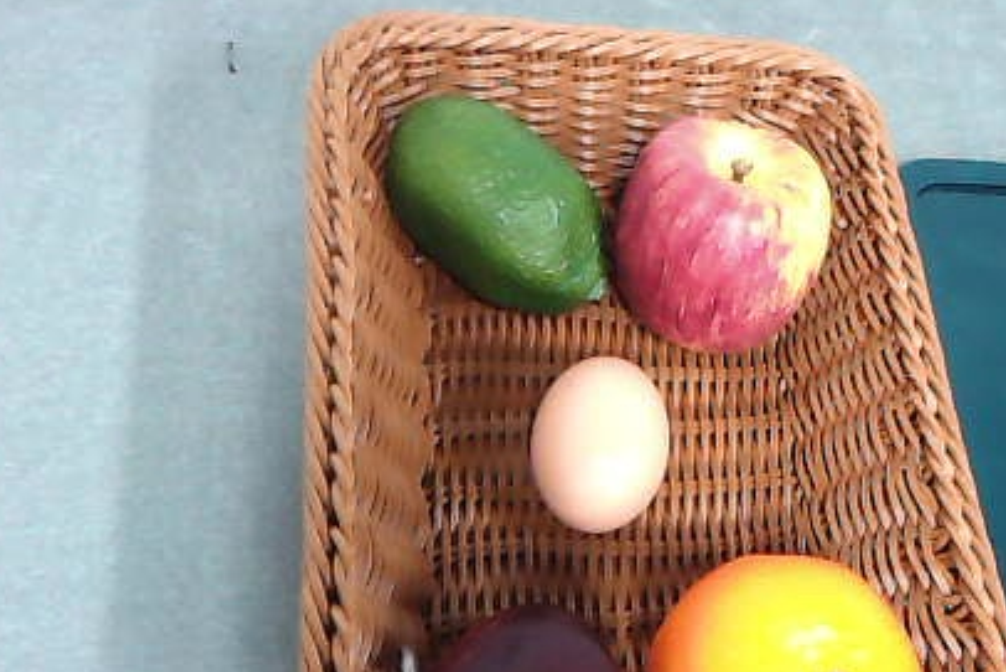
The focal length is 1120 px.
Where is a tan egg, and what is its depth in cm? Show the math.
Pixel: (600, 440)
Opposite edges: (600, 358), (600, 531)
Span in pixels = 531 - 358 = 173 px
Actual span: about 5.7 cm
Distance from the camera = focal length * actual span / span in pixels = 1120 * 5.7 / 173 = 36.9 cm
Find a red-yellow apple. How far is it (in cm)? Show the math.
Pixel: (722, 231)
Opposite edges: (683, 346), (757, 125)
Span in pixels = sqrt((757 - 683)^2 + (346 - 125)^2) = 233 px
Actual span: about 7.7 cm
Distance from the camera = focal length * actual span / span in pixels = 1120 * 7.7 / 233 = 37.0 cm
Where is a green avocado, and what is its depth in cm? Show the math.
Pixel: (496, 202)
Opposite edges: (395, 125), (604, 293)
Span in pixels = sqrt((604 - 395)^2 + (293 - 125)^2) = 268 px
Actual span: about 8.7 cm
Distance from the camera = focal length * actual span / span in pixels = 1120 * 8.7 / 268 = 36.4 cm
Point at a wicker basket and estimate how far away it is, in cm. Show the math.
Pixel: (363, 474)
Opposite edges: (309, 413), (958, 427)
Span in pixels = sqrt((958 - 309)^2 + (427 - 413)^2) = 649 px
Actual span: about 19.7 cm
Distance from the camera = focal length * actual span / span in pixels = 1120 * 19.7 / 649 = 34.0 cm
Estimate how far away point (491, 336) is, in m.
0.396
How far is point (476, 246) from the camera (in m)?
0.365
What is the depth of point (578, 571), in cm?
36.6
